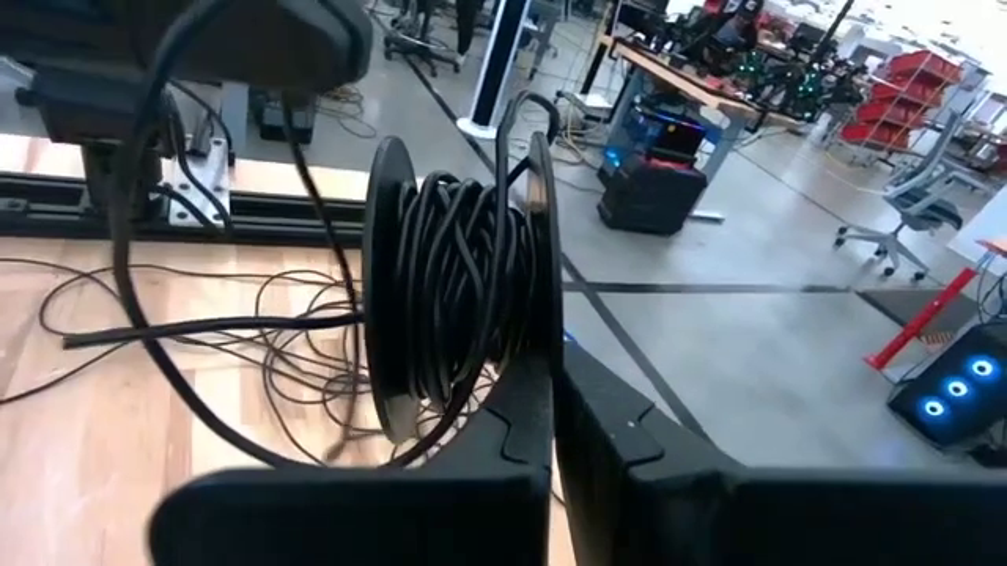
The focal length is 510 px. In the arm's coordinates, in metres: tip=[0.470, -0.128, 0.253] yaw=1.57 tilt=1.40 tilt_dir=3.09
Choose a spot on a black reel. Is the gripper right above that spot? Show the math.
Black reel: at (457, 299)
Where the gripper would land: (551, 364)
Error right in the image ≈ -0.022 m
Error up in the image ≈ 0.009 m
Image right, in the arm's axes = (cos(yaw), sin(yaw)) = (cos(1.57), sin(1.57)) = (0.001, 1.000)
Image up, in the arm's axes = (-sin(yaw), cos(yaw)) = (-1.000, 0.001)
Move = error right × image right + error up × image up = -0.022 × (0.001, 1.000) + 0.009 × (-1.000, 0.001) = (-0.009, -0.022) m
Target = tip + move = (0.470, -0.128) + (-0.009, -0.022) = (0.461, -0.150) m
Length of the move = √((-0.009)² + (-0.022)²) = 0.024 m
Lined up (within 0.02 m)? 0.024 ≥ 0.02, so no
